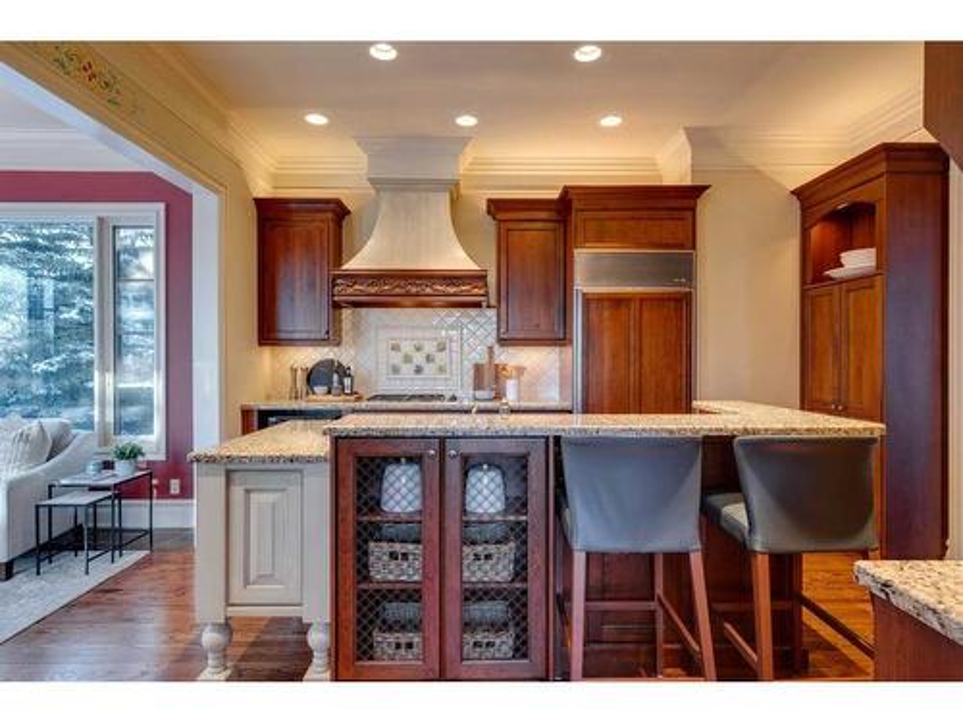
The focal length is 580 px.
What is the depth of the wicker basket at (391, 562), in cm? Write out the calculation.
Endpoints: (367, 561), (423, 561)
True span ≈ 20.4 cm
Apparent span = 423 − 367 = 56 px
Depth = focal length × true span / apparent span = 580 × 20.4 / 56 = 211.3 cm
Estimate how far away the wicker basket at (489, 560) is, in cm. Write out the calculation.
Endpoints: (462, 563), (515, 563)
True span ≈ 19.6 cm
Apparent span = 515 − 462 = 53 px
Depth = focal length × true span / apparent span = 580 × 19.6 / 53 = 214.5 cm
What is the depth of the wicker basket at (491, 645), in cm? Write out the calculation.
Endpoints: (462, 643), (515, 643)
True span ≈ 19.4 cm
Apparent span = 515 − 462 = 53 px
Depth = focal length × true span / apparent span = 580 × 19.4 / 53 = 212.3 cm
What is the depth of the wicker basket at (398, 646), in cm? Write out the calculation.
Endpoints: (373, 646), (422, 646)
True span ≈ 18.2 cm
Apparent span = 422 − 373 = 49 px
Depth = focal length × true span / apparent span = 580 × 18.2 / 49 = 215.4 cm
